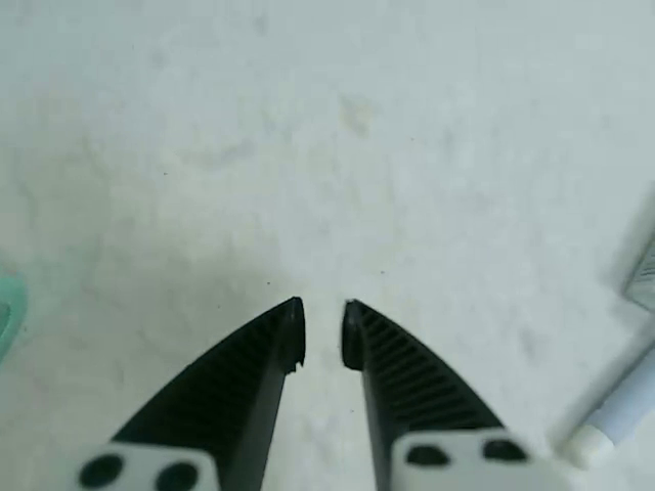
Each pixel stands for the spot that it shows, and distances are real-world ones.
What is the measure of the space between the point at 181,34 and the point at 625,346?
9.68 inches

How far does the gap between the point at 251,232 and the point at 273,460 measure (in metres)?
0.098

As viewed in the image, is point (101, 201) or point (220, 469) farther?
point (101, 201)

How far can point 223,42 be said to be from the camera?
8.65 inches

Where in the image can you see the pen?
(614, 414)

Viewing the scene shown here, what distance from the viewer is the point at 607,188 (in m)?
0.214

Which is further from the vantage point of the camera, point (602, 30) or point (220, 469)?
point (602, 30)

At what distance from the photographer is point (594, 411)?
0.198 m

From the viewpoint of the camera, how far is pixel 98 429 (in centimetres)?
19.4

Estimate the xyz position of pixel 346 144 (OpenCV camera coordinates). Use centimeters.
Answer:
(0.5, -4.7, 21.5)

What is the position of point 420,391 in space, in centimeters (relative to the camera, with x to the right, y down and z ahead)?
(1.8, 3.1, 9.8)

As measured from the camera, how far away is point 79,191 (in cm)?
21.0

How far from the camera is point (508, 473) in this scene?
0.074 meters

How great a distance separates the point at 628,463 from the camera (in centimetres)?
19.4

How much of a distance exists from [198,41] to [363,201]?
0.359 ft

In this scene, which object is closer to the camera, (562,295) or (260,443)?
(260,443)

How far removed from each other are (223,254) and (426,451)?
0.148 m

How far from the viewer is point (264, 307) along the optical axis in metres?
0.201
